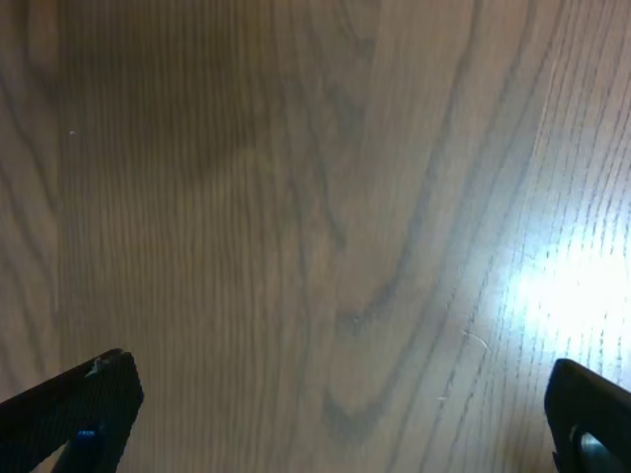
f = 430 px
the surface at column 397, row 288 depth value: 25.7 centimeters
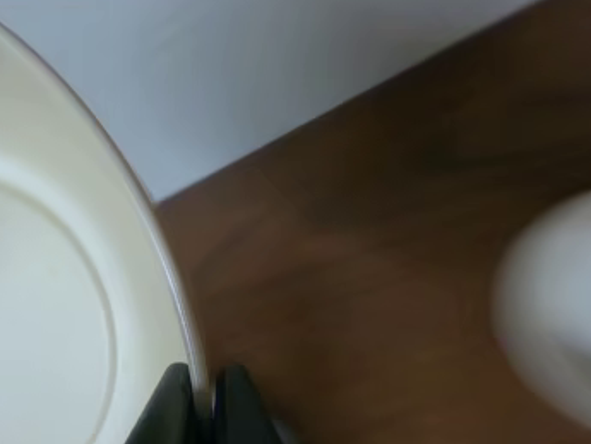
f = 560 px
the surface at column 283, row 88 depth value: 41.2 centimeters
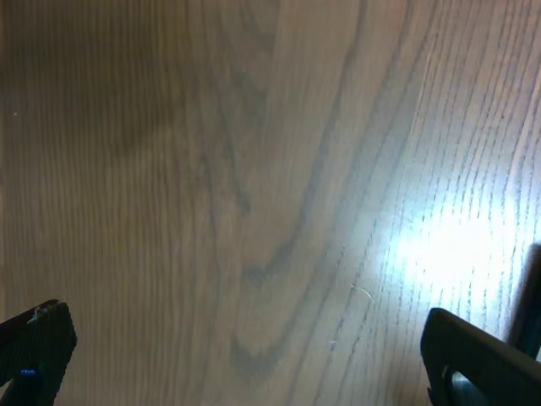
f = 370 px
the surface at column 348, row 129 depth value: 24.4 centimeters
